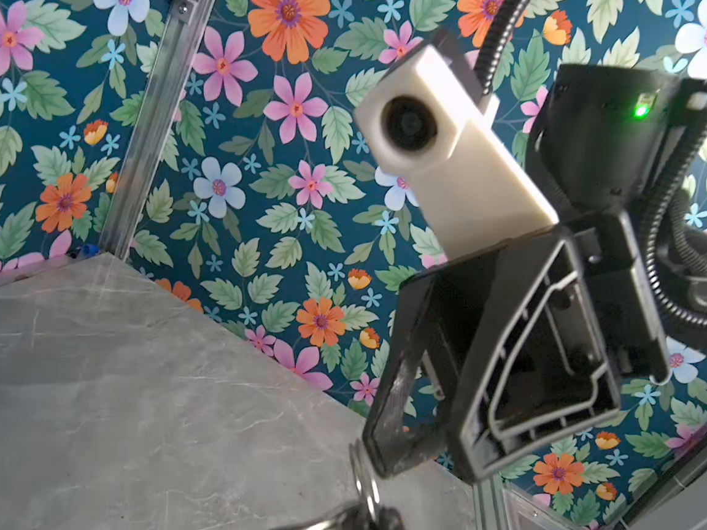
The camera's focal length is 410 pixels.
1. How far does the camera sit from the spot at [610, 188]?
19.5 cm.
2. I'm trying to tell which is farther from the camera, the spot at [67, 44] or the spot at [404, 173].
The spot at [67, 44].
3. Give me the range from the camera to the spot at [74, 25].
50.6 cm.
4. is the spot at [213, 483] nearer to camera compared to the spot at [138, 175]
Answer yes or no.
Yes.
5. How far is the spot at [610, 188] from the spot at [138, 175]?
69.1 cm.
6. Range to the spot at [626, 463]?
66.8 cm.
